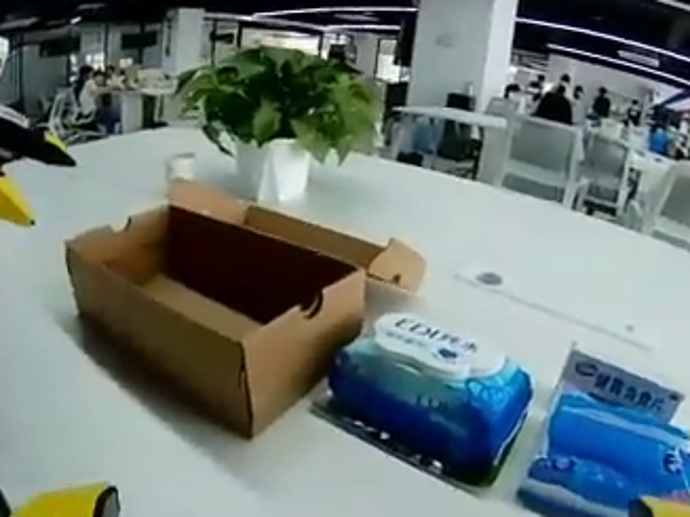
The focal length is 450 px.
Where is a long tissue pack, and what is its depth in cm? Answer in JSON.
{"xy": [431, 389], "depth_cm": 31.3}
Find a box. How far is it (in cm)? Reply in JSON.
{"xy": [235, 296], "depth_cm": 48.7}
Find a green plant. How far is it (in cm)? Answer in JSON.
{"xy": [266, 93], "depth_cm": 70.2}
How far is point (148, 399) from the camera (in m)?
0.337
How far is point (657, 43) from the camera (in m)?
4.601
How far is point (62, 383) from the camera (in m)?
0.332
